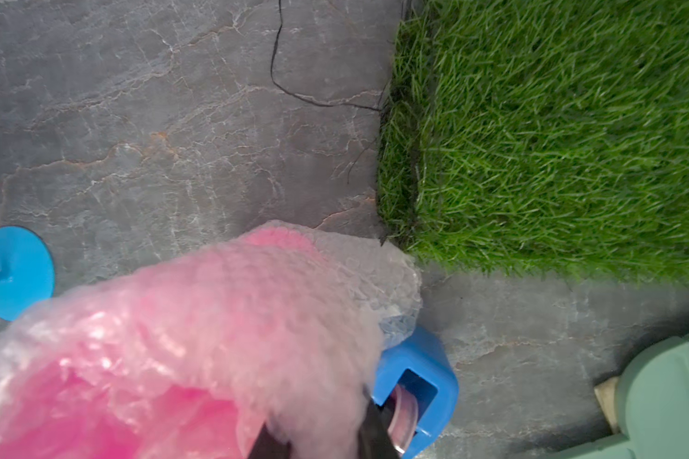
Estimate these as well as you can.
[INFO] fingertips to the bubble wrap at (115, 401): 5.9 cm
